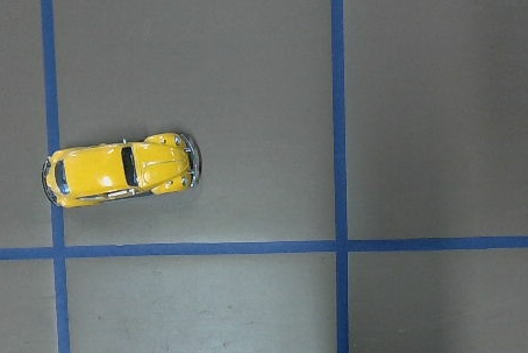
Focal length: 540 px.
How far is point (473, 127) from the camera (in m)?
0.45
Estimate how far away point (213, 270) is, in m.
0.46
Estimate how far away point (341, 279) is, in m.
0.46
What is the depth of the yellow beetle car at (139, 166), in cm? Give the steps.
Actual span ≈ 12.9 cm
Opposite edges: (42, 182), (200, 157)
Apparent span = √((200 - 42)² + (182 - 157)²) = 160 px
Distance = focal length · actual span / apparent span = 540 · 12.9 / 160 = 43.5 cm
